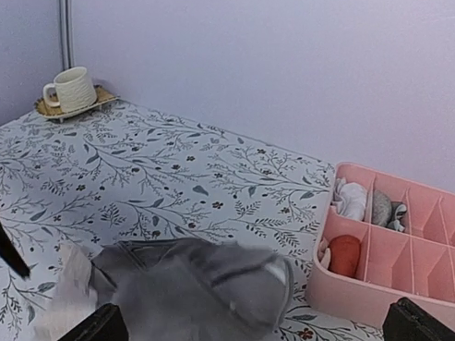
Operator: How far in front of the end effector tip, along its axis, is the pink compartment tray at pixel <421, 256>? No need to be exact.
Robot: Something like 22 cm.
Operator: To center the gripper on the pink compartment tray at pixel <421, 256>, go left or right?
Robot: That's right.
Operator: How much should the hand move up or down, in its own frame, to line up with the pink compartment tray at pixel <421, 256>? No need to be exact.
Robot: Move the gripper 19 cm down.
